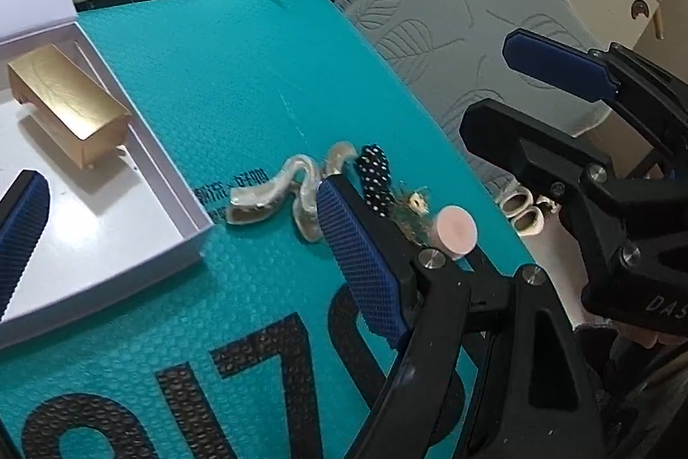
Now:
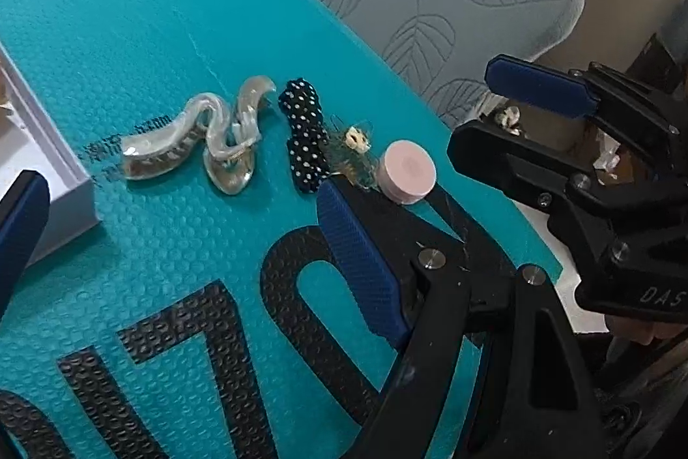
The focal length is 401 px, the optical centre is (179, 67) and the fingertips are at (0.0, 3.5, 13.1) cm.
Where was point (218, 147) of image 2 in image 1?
[310, 203]
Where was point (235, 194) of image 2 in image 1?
[315, 242]
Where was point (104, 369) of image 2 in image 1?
[195, 381]
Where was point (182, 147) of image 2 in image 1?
[278, 199]
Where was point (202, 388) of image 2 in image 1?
[273, 401]
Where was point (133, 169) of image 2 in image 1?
[234, 215]
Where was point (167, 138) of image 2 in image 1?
[268, 192]
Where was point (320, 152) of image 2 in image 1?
[387, 212]
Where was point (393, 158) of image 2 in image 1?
[444, 221]
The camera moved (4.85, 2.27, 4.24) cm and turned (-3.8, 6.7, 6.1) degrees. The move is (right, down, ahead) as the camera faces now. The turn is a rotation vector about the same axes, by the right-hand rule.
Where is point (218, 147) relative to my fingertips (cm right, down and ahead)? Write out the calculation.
Same point in image 1: (310, 203)
Lens distortion: too large to triangulate
Depth by eye ~ 24.4 cm
Right of the camera = (x - centre x) * depth / focal length = (218 - 179) * 24.4 / 401 = 2.4 cm
Down from the camera = (y - centre y) * depth / focal length = (147 - 67) * 24.4 / 401 = 4.9 cm
From the fingertips = (right, down, depth) - fingertips = (2.4, 4.9, 24.4) - (0.0, 3.5, 13.1) = (2.4, 1.4, 11.3) cm
Between the fingers? no
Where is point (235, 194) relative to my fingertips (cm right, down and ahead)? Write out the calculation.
Same point in image 1: (315, 242)
Lens distortion: too large to triangulate
Depth by eye ~ 26.1 cm
Right of the camera ~ 3.8 cm
Down from the camera ~ 8.6 cm
From the fingertips = (right, down, depth) - fingertips = (3.8, 8.6, 26.1) - (0.0, 3.5, 13.1) = (3.8, 5.1, 13.0) cm
Between the fingers? no
